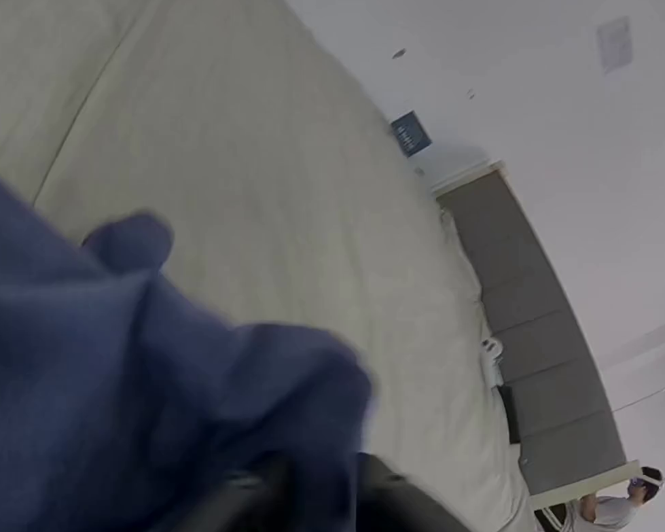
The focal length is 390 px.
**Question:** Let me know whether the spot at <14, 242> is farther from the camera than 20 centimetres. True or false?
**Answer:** False

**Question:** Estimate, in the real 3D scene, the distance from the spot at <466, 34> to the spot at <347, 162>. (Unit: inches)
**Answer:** 33.9 inches

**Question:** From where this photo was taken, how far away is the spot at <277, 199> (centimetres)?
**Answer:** 32.4 centimetres

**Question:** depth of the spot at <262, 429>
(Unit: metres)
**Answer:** 0.105 metres

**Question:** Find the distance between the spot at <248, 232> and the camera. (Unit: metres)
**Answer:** 0.266 metres

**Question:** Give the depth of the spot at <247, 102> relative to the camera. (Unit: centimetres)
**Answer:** 34.5 centimetres

